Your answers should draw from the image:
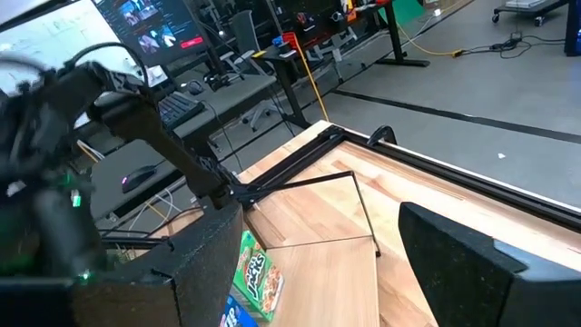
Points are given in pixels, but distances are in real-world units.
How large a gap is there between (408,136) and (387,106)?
2.160 ft

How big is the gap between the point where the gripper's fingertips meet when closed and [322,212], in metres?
0.549

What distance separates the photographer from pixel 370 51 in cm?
448.9

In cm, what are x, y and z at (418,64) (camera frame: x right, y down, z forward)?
(143.6, -116.6, 346.4)

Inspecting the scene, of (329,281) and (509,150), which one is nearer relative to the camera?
(329,281)

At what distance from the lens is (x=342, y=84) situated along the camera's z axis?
3912 millimetres

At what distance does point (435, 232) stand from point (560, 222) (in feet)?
1.637

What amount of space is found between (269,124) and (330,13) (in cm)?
144.3

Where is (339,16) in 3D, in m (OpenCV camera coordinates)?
(0.353, -1.240, 2.478)

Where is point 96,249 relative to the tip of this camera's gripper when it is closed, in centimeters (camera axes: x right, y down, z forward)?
(-16.6, 4.8, 11.7)

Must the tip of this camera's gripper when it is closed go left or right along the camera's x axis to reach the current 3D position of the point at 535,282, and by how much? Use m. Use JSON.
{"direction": "right", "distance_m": 0.033}

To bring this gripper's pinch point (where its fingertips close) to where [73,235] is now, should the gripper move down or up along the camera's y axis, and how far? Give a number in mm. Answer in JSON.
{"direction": "down", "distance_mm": 34}

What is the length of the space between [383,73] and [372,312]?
371.1cm

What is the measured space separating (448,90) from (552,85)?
75.7 centimetres

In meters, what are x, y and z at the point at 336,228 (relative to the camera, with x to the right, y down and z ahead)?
(0.079, 0.130, 0.593)

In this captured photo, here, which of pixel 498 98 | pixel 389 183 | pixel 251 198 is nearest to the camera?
pixel 389 183

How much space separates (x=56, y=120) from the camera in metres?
0.248

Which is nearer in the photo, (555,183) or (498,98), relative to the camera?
(555,183)

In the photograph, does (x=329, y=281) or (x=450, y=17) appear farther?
(x=450, y=17)

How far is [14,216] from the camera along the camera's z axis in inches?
7.52

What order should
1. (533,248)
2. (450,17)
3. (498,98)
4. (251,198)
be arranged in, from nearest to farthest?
(533,248) < (251,198) < (498,98) < (450,17)

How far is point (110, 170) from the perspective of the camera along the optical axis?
1273 mm

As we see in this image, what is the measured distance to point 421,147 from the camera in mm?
2270

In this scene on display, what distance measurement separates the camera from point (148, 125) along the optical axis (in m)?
0.475

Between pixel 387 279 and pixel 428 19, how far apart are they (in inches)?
205.58

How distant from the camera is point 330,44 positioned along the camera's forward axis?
384.6 cm

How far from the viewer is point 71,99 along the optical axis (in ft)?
1.009
